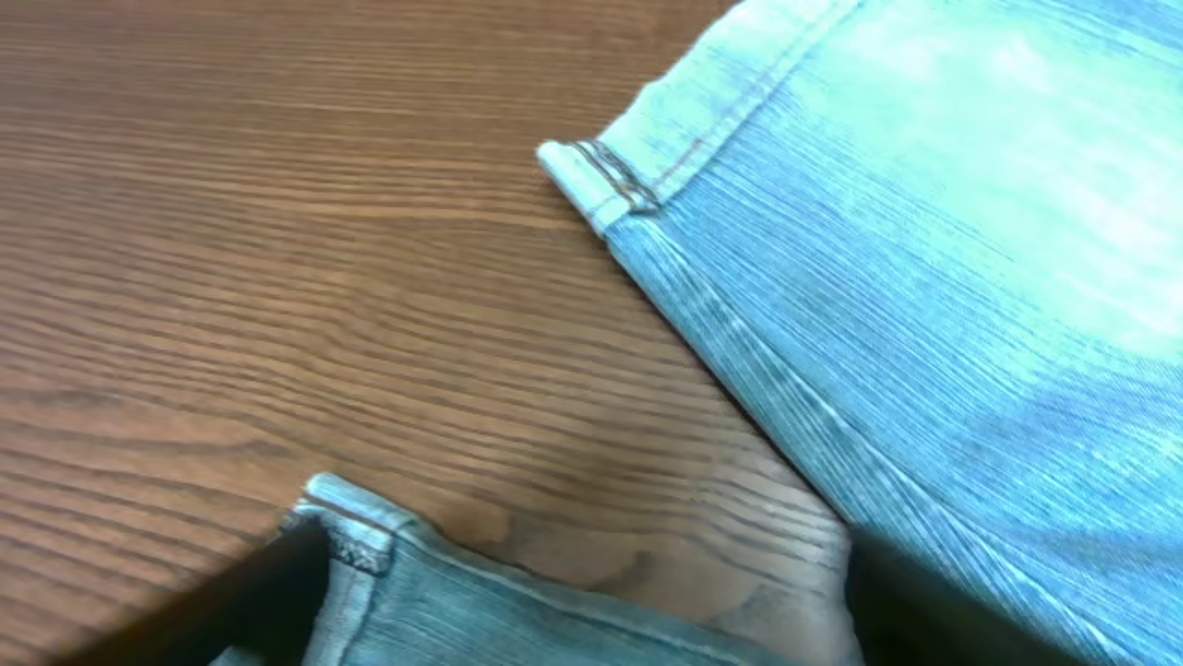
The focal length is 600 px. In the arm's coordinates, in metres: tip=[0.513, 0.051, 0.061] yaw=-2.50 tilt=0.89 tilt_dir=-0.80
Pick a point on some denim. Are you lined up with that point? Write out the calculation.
Denim: at (877, 195)
Where the gripper would land, going straight down: (628, 570)
Error right in the image ~ 0.079 m
Error up in the image ~ 0.108 m
Image right, in the arm's axes = (cos(yaw), sin(yaw)) = (cos(-2.50), sin(-2.50)) = (-0.801, -0.598)
Image up, in the arm's axes = (-sin(yaw), cos(yaw)) = (0.598, -0.801)
Move = error right * image right + error up * image up = 0.079 * (-0.801, -0.598) + 0.108 * (0.598, -0.801) = (0.001, -0.134) m
Target = tip + move = (0.513, 0.051) + (0.001, -0.134) = (0.514, -0.083) m
Length of the move = sqrt(0.001**2 + (-0.134)**2) = 0.134 m
Lined up (within 0.02 m)? 0.134 >= 0.02, so no
